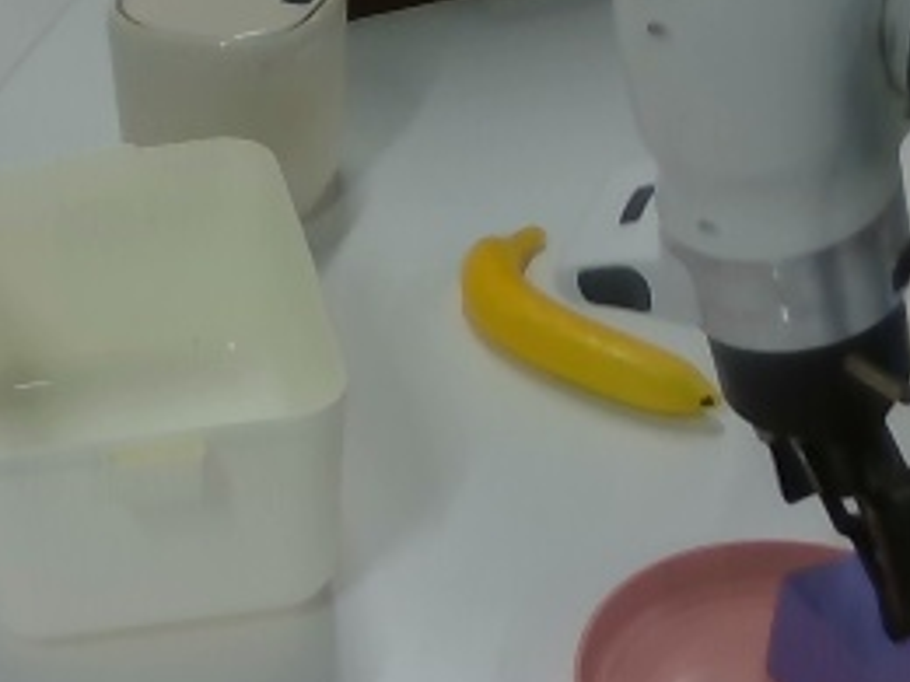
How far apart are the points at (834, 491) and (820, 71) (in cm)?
21.5
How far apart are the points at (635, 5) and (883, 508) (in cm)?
23.2
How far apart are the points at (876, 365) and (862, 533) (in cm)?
8.3
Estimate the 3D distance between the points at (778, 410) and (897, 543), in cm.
6.8
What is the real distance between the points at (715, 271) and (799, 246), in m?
0.034
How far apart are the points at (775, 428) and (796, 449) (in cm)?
3.1
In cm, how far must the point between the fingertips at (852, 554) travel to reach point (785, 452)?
5.2
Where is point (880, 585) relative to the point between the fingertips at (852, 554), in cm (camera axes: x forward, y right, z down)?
-7.2, -1.2, 0.5
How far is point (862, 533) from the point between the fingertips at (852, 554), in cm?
7.6
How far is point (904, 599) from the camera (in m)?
0.835
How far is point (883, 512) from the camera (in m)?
0.813
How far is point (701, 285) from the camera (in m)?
0.793
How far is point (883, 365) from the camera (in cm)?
81.4
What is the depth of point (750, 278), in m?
0.772
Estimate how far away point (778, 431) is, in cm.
83.5
